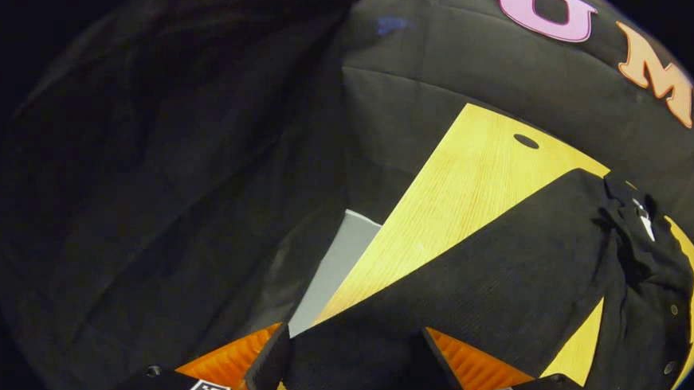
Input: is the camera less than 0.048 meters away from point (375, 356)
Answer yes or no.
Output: No.
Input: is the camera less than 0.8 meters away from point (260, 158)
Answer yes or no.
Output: Yes.
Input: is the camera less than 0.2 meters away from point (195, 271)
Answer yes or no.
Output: No.
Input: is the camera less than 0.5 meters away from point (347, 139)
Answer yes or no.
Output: No.
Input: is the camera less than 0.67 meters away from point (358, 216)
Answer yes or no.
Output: No.
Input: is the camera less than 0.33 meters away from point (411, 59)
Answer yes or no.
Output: No.
